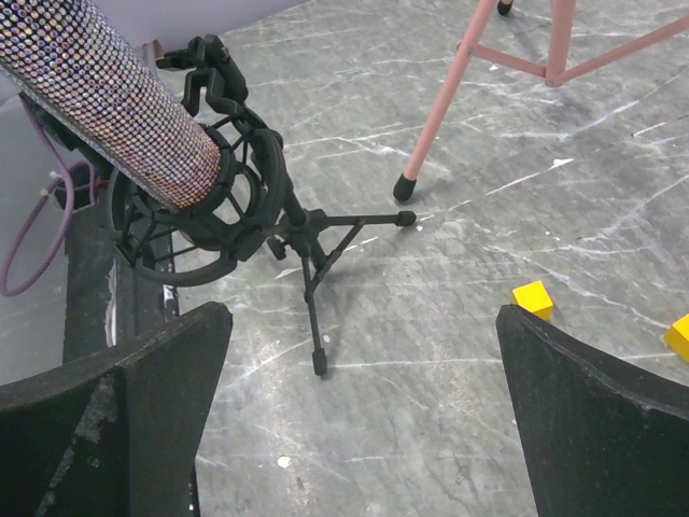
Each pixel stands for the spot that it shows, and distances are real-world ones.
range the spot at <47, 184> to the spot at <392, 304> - 0.506 m
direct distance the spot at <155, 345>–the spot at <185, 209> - 0.124 m
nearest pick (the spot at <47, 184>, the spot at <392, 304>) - the spot at <392, 304>
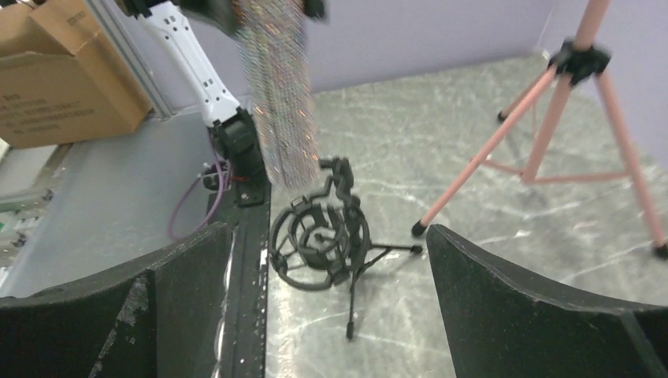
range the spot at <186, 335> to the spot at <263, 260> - 0.487 m
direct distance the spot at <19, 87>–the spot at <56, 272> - 0.462 m
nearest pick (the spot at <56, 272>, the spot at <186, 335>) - the spot at <186, 335>
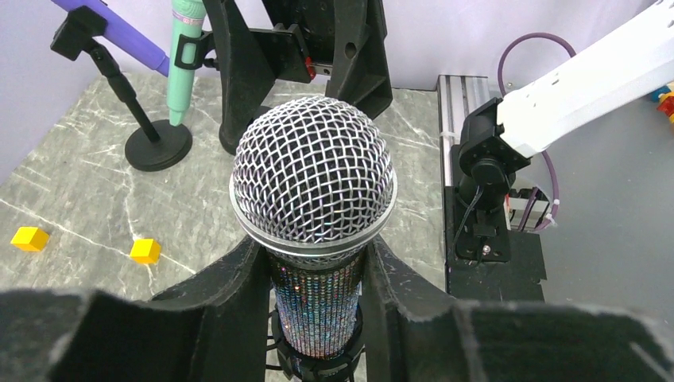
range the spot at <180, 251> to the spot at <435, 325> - 0.493 m
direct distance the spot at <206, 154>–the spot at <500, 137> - 0.447 m
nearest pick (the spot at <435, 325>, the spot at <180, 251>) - the spot at <435, 325>
